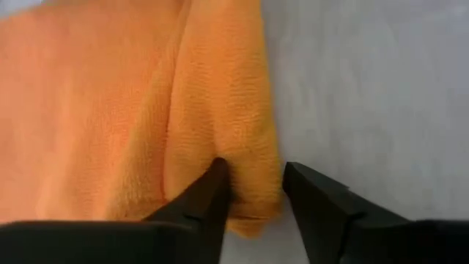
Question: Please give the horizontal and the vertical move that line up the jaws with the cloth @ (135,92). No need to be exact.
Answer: left: 6cm, then up: 3cm

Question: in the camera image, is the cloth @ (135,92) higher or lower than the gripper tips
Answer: higher

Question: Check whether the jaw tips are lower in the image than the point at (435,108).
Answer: yes

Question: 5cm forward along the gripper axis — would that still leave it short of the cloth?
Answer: no

